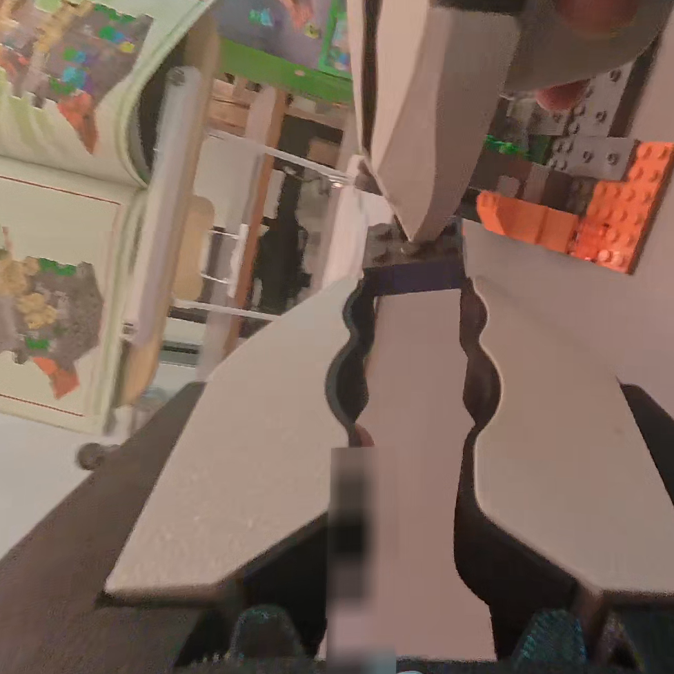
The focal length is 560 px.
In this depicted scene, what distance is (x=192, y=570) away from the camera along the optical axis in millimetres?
68

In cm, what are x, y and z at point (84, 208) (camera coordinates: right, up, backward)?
(-18.2, 9.6, -44.5)

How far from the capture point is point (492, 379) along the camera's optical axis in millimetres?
92

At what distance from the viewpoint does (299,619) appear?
0.246 ft

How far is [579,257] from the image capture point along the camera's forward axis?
213mm

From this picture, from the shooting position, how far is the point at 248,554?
68mm

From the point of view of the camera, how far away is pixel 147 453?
0.084 meters

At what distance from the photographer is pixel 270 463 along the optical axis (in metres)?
0.080

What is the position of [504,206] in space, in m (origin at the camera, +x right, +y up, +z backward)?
(0.072, 0.055, -0.224)

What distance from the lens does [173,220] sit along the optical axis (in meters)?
0.446

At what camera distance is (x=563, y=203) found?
229 millimetres
